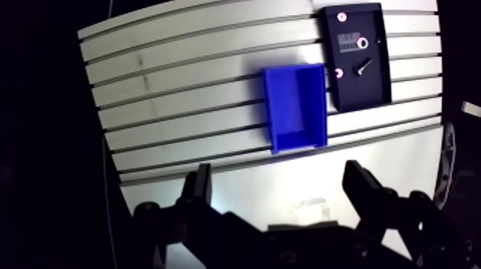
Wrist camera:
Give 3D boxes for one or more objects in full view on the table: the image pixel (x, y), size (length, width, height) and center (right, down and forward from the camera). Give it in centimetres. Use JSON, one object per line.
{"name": "blue plastic bin", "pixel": [295, 95], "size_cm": [15.9, 10.9, 7.2], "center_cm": [9.8, -4.7, 49.8]}

